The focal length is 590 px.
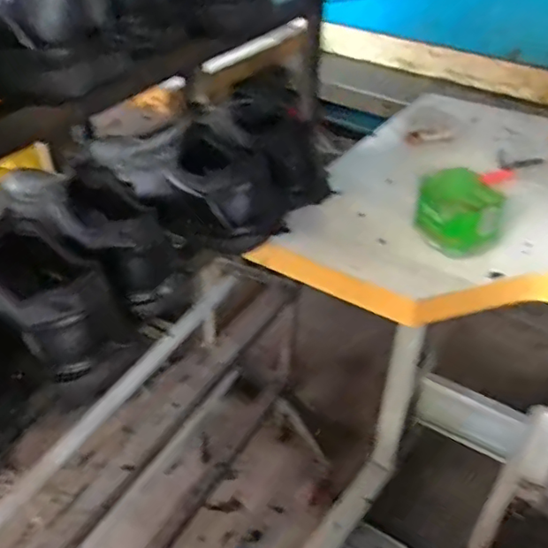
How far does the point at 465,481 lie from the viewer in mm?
1236

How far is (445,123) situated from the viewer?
2.921ft

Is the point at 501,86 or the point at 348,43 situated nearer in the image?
the point at 501,86

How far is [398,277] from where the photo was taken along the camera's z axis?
2.061ft

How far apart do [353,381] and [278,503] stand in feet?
1.010

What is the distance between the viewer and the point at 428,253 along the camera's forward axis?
0.657 metres

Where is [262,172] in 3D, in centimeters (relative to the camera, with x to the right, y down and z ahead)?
(-1.2, -11.4, 65.8)

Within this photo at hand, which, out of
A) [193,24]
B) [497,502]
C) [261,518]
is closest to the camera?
[193,24]

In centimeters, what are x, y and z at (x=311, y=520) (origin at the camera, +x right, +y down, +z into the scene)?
(7.9, 51.8, 123.2)

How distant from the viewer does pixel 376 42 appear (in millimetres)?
1247

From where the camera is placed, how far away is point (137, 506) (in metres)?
1.226

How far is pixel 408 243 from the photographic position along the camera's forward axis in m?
0.680

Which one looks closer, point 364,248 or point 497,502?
point 364,248

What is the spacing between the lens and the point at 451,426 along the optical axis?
122.6 cm

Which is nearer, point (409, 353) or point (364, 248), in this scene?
point (364, 248)

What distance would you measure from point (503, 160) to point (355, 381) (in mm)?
554

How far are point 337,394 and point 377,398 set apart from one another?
0.284 feet

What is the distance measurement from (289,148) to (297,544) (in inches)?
34.26

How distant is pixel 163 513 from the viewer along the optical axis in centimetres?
123.0

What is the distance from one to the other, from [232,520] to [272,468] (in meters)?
0.137

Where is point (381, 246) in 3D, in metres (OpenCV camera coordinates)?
(0.125, -0.032, 0.681)

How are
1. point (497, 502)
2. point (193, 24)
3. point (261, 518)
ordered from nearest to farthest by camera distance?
1. point (193, 24)
2. point (497, 502)
3. point (261, 518)

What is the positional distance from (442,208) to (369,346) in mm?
610
